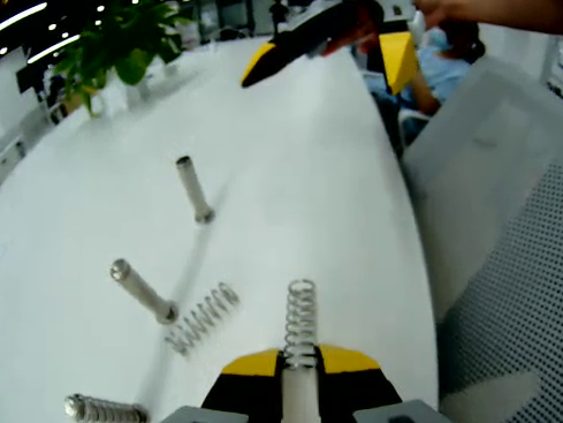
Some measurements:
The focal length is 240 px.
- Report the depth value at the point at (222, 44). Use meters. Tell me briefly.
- Roughly 1.254 meters.
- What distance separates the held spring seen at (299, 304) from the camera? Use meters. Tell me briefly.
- 0.141 meters from the camera.
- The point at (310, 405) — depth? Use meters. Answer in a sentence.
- I'd estimate 0.098 meters.
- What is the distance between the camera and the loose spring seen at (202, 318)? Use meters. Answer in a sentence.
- That's 0.138 meters.
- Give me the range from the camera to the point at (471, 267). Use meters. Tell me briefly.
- Roughly 0.136 meters from the viewpoint.
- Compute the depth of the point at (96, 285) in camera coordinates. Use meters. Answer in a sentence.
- The depth is 0.156 meters.
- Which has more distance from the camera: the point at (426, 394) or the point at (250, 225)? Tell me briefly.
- Farther: the point at (250, 225)
